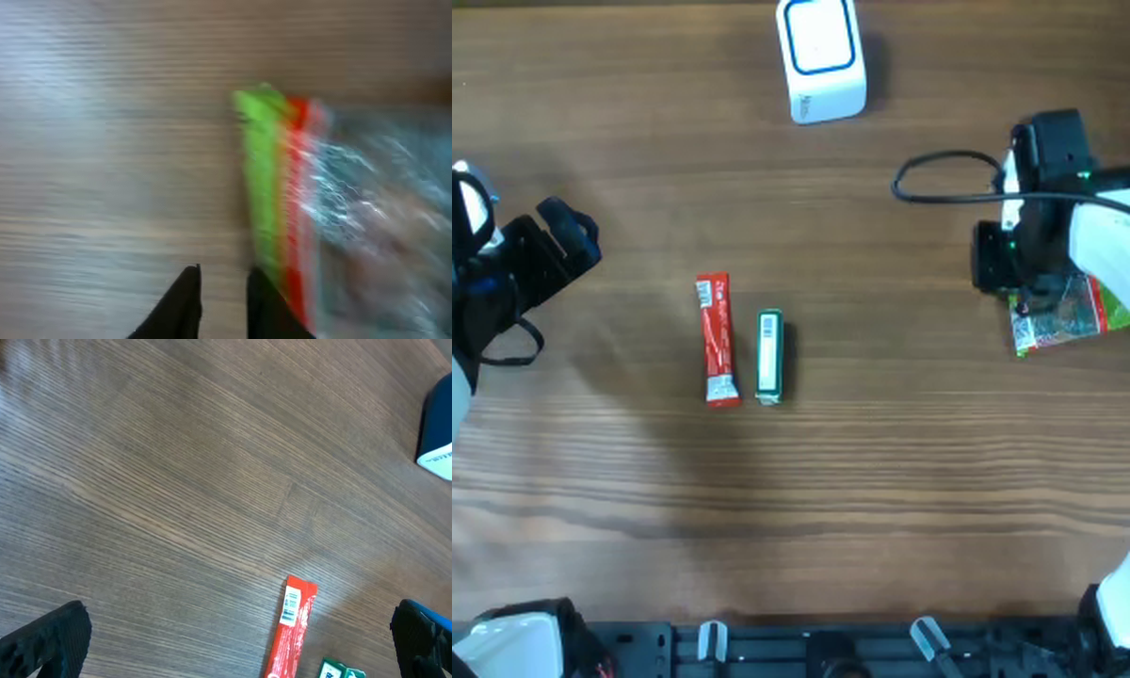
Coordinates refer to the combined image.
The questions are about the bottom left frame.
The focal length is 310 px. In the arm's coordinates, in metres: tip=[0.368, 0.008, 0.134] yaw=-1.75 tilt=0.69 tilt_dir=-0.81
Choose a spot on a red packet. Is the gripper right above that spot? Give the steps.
Red packet: pixel (291, 633)
Going straight down, the gripper lands at: (153, 569)
Gap right in the picture ≈ 0.122 m
Gap up in the picture ≈ -0.061 m
Picture right, in the arm's axes = (cos(yaw), sin(yaw)) = (cos(-1.75), sin(-1.75)) = (-0.178, -0.984)
Picture up, in the arm's axes = (-sin(yaw), cos(yaw)) = (0.984, -0.178)
Move = gap right * picture right + gap up * picture up = 0.122 * (-0.178, -0.984) + (-0.061) * (0.984, -0.178) = (-0.082, -0.109) m
Target = tip + move = (0.368, 0.008) + (-0.082, -0.109) = (0.286, -0.101) m
Distance to move = sqrt((-0.082)^2 + (-0.109)^2) = 0.136 m
Lined up (within 0.02 m)? 0.136 >= 0.02, so no
